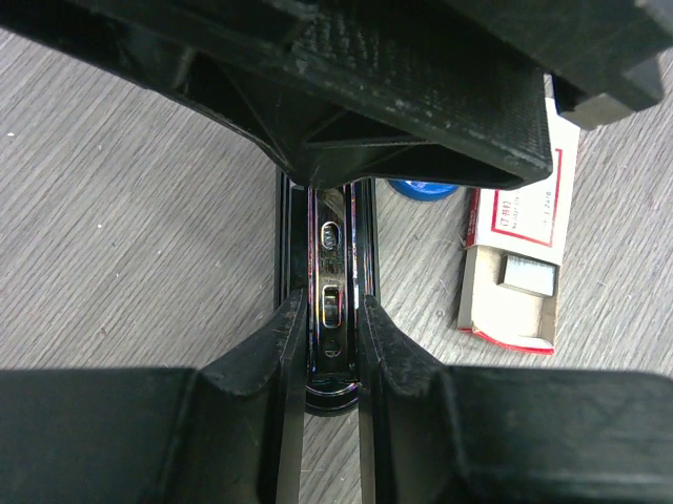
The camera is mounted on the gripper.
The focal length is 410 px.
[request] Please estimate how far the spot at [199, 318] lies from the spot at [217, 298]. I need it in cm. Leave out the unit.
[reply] 1.0
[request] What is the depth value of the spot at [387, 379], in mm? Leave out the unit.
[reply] 72
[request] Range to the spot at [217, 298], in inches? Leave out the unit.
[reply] 6.3
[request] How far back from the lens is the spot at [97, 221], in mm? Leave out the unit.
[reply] 162
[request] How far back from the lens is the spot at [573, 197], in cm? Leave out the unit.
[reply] 17.7
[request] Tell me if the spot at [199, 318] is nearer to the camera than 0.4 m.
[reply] Yep.
